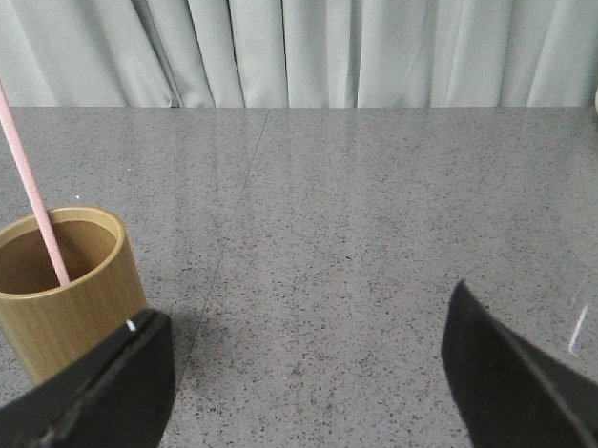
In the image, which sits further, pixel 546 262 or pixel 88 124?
pixel 88 124

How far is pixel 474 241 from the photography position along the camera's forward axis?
1.523 feet

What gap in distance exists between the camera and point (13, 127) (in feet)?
0.914

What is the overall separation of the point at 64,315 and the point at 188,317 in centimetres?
15.2

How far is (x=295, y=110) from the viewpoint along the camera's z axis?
2.410 feet

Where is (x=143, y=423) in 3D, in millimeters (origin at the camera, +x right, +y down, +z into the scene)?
(-32, 41, 99)

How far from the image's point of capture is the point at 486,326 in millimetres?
97

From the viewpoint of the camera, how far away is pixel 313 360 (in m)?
0.357

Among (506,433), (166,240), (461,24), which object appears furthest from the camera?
(461,24)

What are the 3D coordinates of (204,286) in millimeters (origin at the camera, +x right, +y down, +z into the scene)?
(-85, 56, 424)

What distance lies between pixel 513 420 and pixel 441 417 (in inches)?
10.22

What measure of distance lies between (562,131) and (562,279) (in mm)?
316

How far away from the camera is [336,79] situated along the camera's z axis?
0.719 metres

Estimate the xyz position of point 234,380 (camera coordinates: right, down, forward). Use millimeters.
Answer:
(-47, 114, 345)

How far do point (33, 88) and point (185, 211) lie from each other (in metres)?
0.443

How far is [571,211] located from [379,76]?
335 mm

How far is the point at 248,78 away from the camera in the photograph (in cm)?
72.2

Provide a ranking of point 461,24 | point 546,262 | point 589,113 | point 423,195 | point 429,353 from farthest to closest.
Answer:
1. point 589,113
2. point 461,24
3. point 423,195
4. point 546,262
5. point 429,353

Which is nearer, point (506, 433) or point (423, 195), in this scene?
point (506, 433)

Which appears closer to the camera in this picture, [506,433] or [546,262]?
[506,433]

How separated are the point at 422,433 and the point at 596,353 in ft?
0.502

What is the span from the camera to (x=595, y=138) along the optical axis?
2.053 feet

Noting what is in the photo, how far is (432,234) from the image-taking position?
47.6 cm
